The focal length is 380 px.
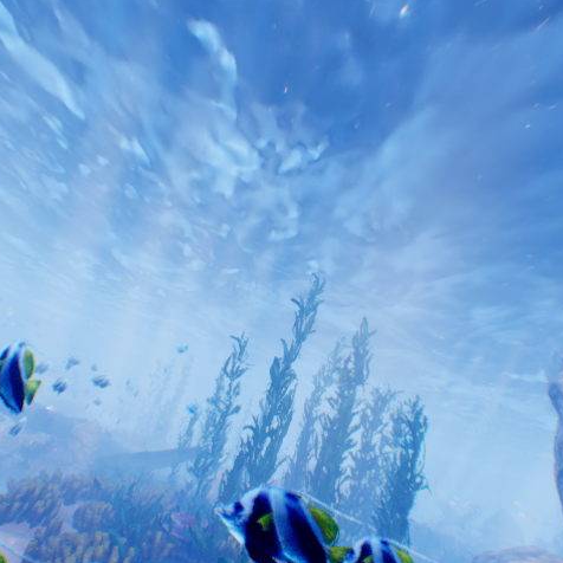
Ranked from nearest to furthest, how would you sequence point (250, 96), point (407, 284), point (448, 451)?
point (250, 96)
point (407, 284)
point (448, 451)

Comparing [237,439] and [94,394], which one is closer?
[237,439]

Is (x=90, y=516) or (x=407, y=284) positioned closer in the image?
(x=90, y=516)

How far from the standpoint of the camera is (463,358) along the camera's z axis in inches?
972

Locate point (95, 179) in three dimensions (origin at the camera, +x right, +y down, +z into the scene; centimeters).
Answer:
(-928, -505, 1923)

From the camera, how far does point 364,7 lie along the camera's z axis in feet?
28.5

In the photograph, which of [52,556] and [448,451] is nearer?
[52,556]

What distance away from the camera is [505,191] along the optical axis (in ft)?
38.6

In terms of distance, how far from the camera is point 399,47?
9.16 meters

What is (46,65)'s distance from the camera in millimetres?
13401

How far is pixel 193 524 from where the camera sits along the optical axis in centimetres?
806

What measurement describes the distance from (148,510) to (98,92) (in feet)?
44.4

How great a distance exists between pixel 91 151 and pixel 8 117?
368cm

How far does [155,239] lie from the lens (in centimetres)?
2343

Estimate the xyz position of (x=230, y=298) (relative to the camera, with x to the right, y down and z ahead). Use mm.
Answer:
(-3898, 1369, 28776)

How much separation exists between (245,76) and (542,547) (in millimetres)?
32070

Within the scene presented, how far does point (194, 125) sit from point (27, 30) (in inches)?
220

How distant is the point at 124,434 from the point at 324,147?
22704mm

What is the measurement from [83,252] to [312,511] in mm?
32460

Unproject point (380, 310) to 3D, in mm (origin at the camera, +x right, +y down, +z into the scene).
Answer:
(5821, 1752, 22166)

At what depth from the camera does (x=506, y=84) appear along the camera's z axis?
29.8ft

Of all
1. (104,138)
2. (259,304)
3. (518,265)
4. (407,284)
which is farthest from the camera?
(259,304)

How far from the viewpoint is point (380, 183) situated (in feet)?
43.3
